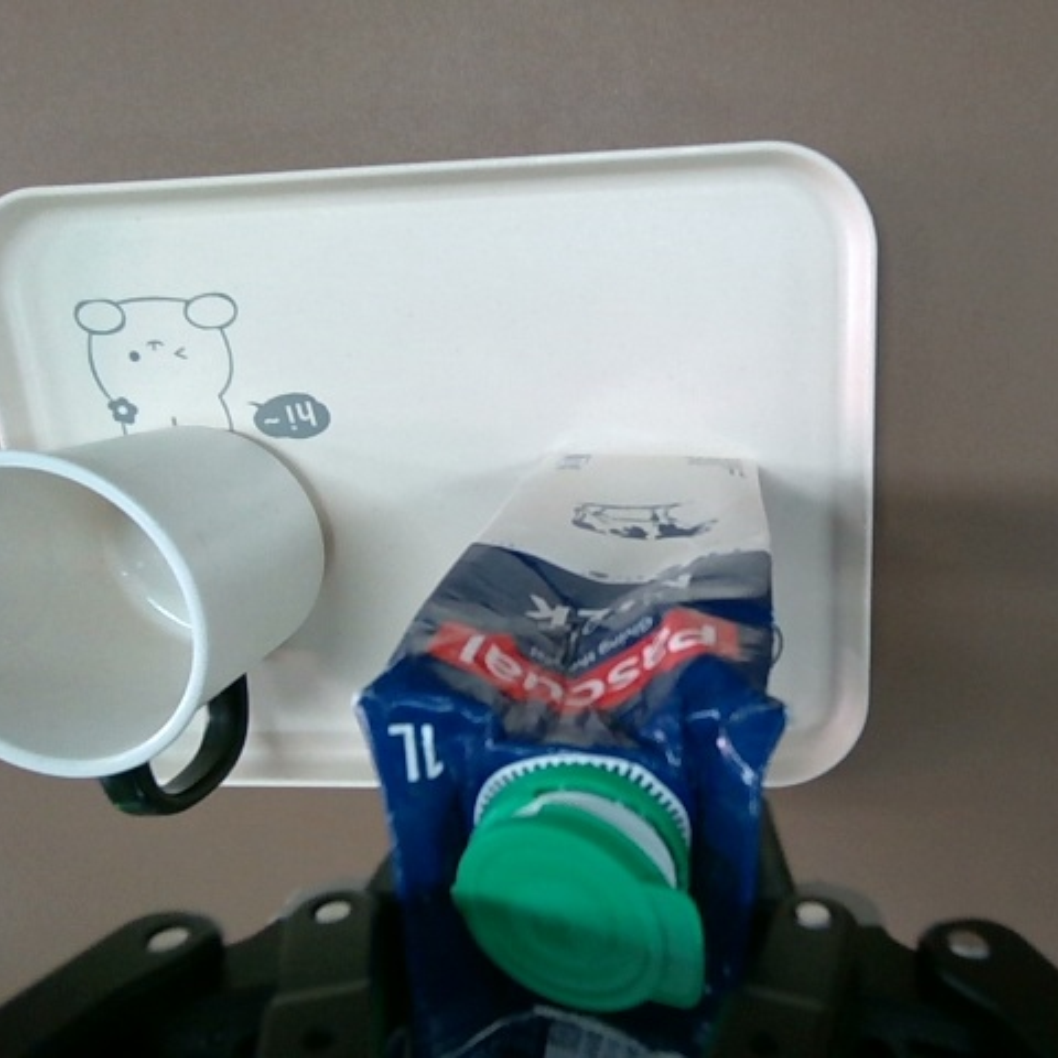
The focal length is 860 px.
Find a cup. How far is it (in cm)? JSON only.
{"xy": [126, 571], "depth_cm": 30.6}
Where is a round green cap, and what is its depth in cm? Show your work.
Pixel: (571, 893)
Endpoints: (568, 760), (583, 1008)
Apparent span = √((583 - 568)² + (1008 - 760)²) = 248 px
Actual span ≈ 3.2 cm
Depth = focal length × actual span / apparent span = 860 × 3.2 / 248 = 11.1 cm
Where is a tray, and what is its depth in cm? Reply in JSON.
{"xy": [419, 329], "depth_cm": 29.1}
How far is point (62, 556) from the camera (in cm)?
28.4
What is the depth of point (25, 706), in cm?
25.6
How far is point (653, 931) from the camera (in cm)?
10.6
